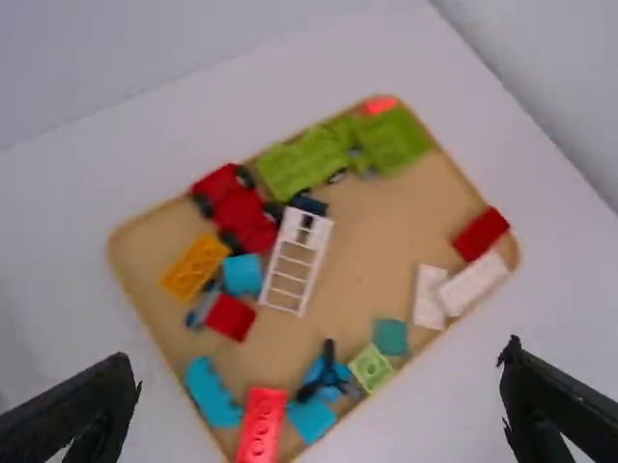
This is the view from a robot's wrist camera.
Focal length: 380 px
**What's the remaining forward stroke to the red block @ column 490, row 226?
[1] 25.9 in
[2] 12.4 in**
2

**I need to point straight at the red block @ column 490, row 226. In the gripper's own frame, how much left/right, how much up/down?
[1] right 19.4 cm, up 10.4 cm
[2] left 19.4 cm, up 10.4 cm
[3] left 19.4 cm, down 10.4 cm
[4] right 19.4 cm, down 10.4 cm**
4

